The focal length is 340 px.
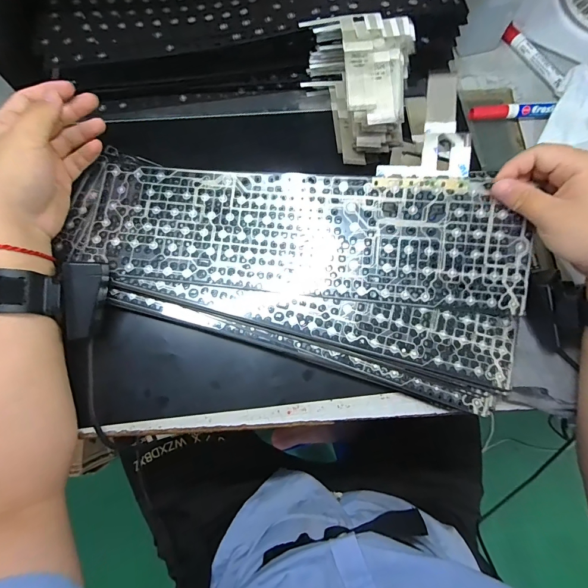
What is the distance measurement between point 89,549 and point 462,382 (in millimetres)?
584

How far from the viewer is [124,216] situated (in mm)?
351

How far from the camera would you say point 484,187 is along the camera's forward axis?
1.028ft

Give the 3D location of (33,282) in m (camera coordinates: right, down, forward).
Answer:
(-0.220, -0.009, 0.287)

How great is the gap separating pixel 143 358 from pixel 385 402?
0.797 ft

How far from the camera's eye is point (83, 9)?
1.245 ft

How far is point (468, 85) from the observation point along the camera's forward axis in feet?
1.45

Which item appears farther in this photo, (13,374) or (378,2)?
(378,2)

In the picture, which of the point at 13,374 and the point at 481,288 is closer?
the point at 13,374

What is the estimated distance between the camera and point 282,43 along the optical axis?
376 millimetres

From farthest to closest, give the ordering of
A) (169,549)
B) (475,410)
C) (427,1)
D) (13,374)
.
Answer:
(169,549) → (427,1) → (475,410) → (13,374)

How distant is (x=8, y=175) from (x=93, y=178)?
0.11 m

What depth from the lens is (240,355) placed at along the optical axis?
33.2 centimetres

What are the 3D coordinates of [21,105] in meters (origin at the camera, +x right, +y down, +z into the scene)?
(-0.244, -0.169, 0.304)

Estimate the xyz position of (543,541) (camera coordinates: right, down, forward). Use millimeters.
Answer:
(744, 739, 1014)

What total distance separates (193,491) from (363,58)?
0.59m

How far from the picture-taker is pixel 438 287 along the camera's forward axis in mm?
328

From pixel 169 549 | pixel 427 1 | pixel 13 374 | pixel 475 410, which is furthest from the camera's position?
pixel 169 549

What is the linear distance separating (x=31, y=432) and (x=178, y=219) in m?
0.22

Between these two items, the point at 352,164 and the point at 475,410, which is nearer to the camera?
the point at 475,410

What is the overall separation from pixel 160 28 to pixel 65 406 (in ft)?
1.31

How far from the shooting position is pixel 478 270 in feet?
1.06

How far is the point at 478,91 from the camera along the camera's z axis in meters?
0.44
